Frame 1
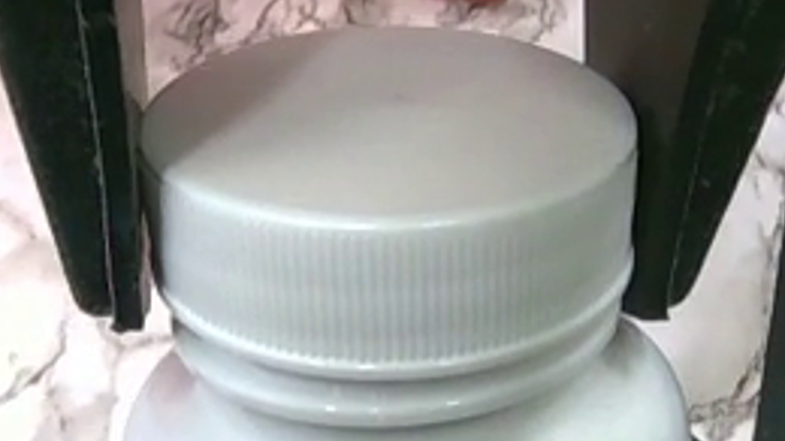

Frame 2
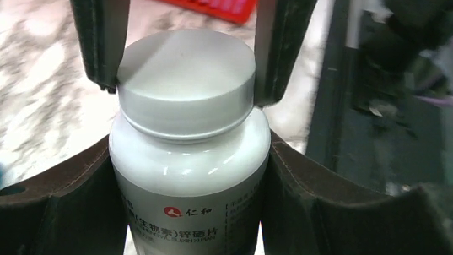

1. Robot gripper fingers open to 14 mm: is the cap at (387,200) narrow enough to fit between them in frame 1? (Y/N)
N.
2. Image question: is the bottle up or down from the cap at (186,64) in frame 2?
down
